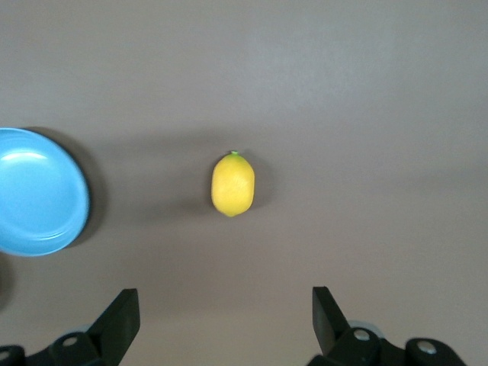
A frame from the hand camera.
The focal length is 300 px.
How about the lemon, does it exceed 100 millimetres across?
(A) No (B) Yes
A
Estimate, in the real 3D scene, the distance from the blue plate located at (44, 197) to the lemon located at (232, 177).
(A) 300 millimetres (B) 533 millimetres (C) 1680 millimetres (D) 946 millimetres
A
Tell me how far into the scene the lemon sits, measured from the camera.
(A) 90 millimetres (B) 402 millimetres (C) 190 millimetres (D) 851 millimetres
B
